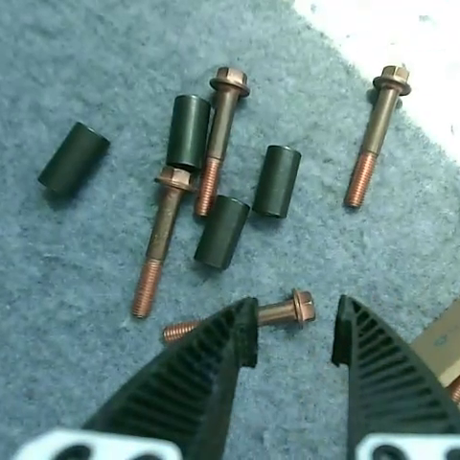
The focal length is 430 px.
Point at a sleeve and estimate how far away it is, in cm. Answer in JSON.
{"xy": [223, 231], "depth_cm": 20.6}
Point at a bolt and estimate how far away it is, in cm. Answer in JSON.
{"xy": [376, 134], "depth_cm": 22.2}
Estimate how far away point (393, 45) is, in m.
0.237
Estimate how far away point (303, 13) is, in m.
0.233
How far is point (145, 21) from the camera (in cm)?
22.4
